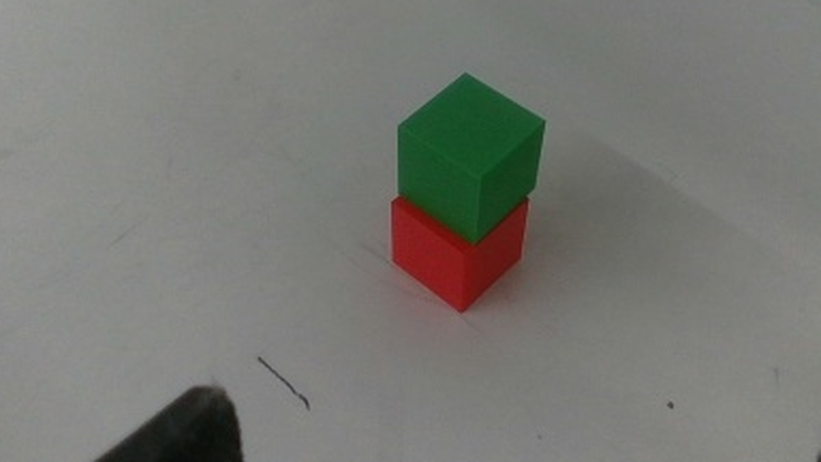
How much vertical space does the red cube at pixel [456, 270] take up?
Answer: 2.0 inches.
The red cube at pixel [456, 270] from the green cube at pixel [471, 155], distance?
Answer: 3.0 inches.
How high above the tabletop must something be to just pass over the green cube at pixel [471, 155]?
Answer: 4.3 inches.
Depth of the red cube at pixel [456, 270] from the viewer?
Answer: 18.7 inches.
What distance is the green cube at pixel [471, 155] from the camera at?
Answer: 16.7 inches.
